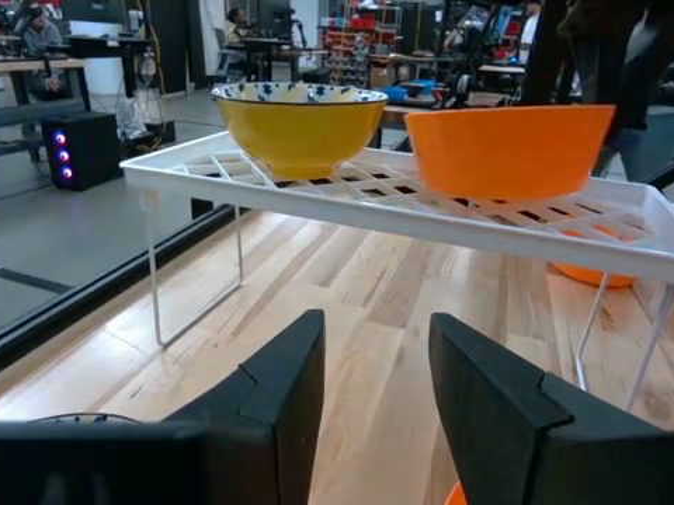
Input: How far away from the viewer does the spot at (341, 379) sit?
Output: Estimated at 352 mm.
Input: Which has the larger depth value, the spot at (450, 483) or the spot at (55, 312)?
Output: The spot at (55, 312), it's more distant.
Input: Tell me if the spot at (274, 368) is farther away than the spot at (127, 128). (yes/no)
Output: no
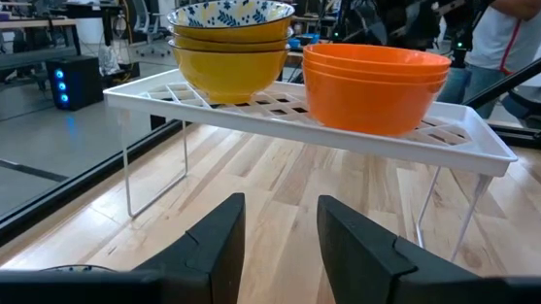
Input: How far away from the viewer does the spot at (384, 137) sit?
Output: Estimated at 238 mm.
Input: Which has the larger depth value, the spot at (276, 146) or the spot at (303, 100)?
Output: The spot at (276, 146), it's more distant.
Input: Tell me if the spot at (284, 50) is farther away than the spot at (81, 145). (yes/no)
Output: no
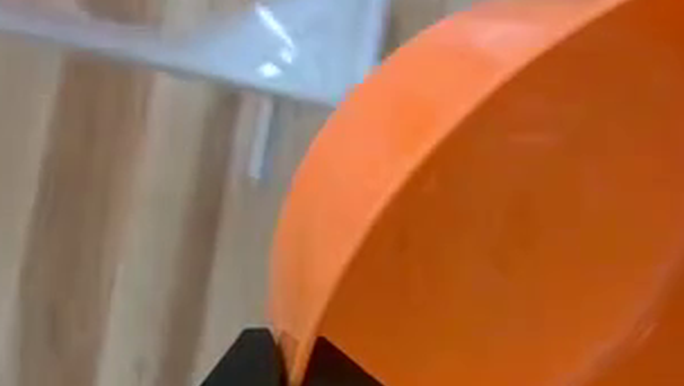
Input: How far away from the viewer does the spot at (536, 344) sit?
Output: Estimated at 161 mm.
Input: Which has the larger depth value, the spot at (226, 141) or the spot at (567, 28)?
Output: The spot at (226, 141), it's more distant.
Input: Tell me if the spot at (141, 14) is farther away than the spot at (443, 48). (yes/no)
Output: yes
